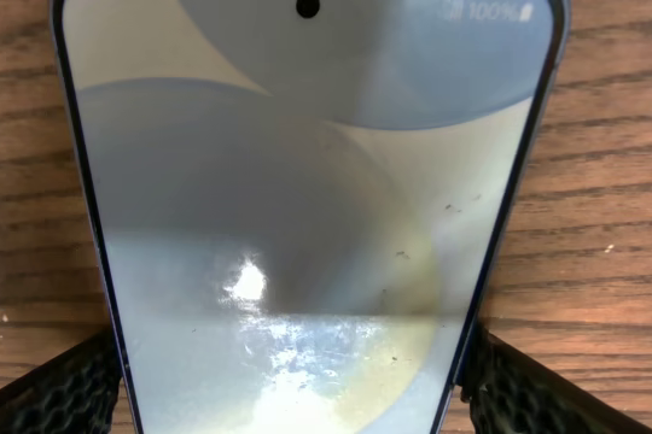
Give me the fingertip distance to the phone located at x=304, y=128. ~5.8 centimeters
